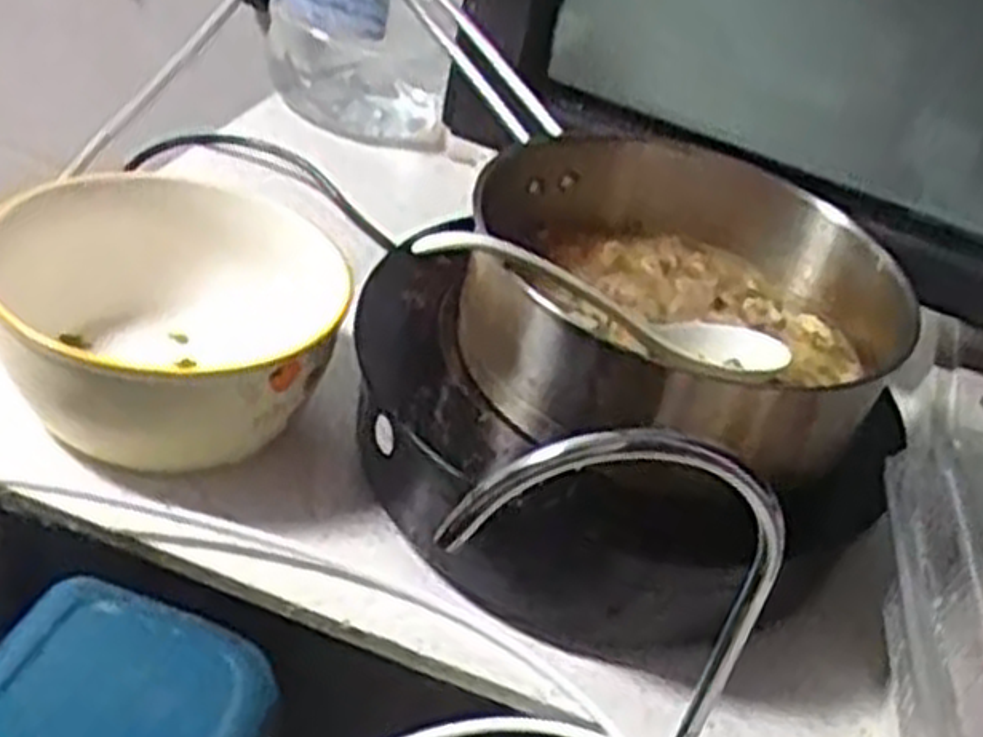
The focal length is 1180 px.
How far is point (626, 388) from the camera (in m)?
0.619
